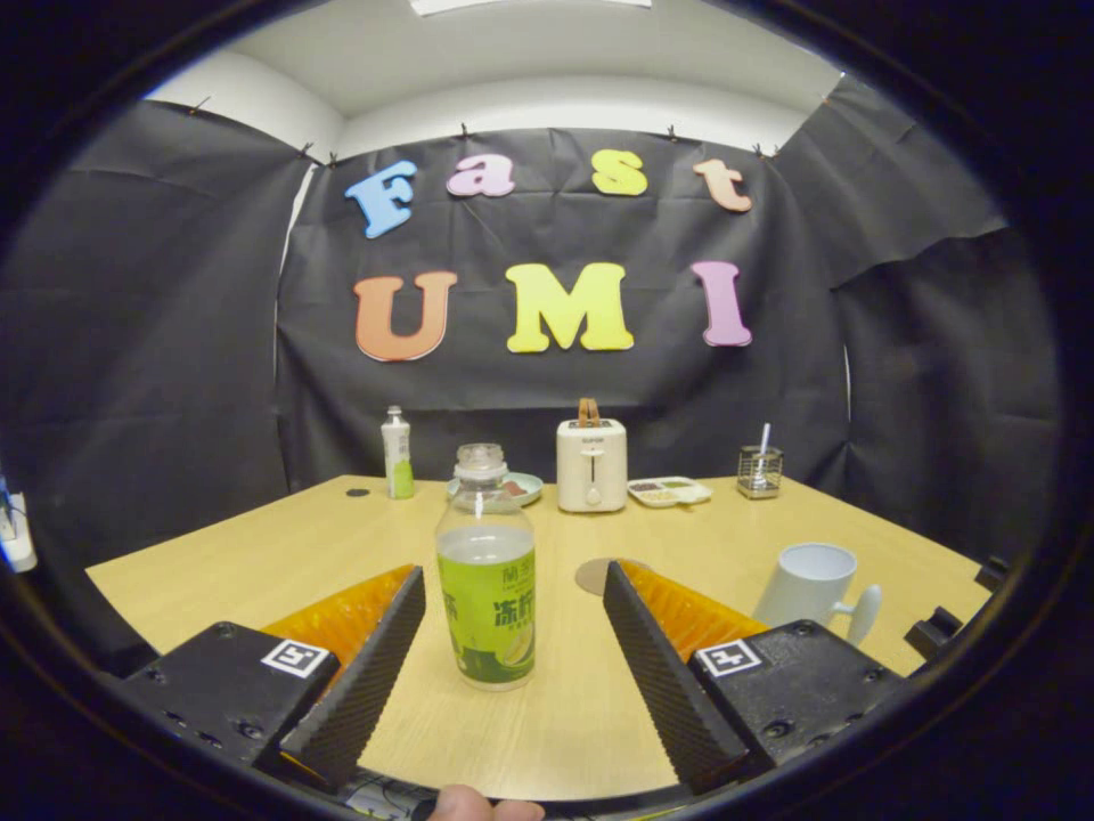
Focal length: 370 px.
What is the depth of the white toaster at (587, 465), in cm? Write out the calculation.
True size ≈ 11.5 cm
Opposite edges: (557, 465), (626, 465)
Size in the image = 626 − 557 = 69 px
Distance = focal length × true size ÷ size in the image = 370 × 11.5 ÷ 69 = 61.7 cm
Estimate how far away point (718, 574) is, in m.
0.338
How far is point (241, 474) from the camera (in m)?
0.753
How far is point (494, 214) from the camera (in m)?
0.895
